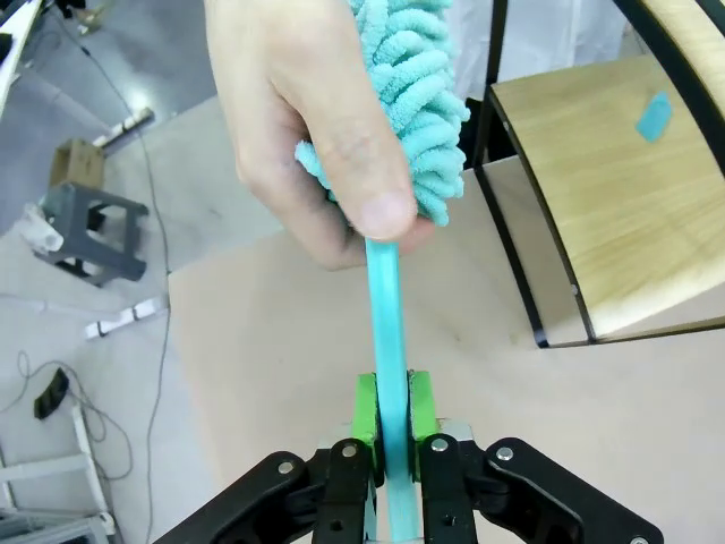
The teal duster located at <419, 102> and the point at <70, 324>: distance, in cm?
About 205.6 centimetres
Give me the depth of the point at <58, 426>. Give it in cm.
About 149.5 centimetres
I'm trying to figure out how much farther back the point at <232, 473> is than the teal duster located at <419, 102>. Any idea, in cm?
About 30.3 centimetres
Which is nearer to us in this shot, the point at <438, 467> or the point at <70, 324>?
The point at <438, 467>
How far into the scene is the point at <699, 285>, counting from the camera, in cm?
About 22.6 centimetres
